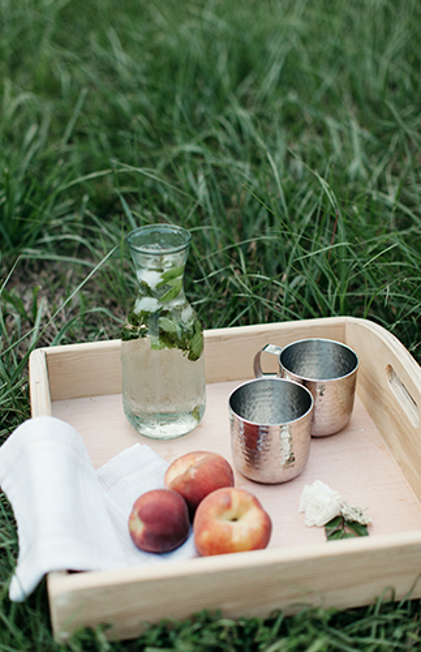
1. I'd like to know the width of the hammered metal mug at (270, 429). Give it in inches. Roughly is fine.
3 inches or so.
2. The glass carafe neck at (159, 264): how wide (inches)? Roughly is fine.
About 2 inches, judging by the image.
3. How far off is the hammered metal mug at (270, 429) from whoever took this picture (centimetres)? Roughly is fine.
I'd say 90 centimetres.
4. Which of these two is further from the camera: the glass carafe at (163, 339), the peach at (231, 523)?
The glass carafe sits farther back.
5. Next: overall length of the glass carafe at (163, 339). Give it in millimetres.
About 211 millimetres, I think.
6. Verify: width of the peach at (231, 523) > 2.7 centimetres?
Yes.
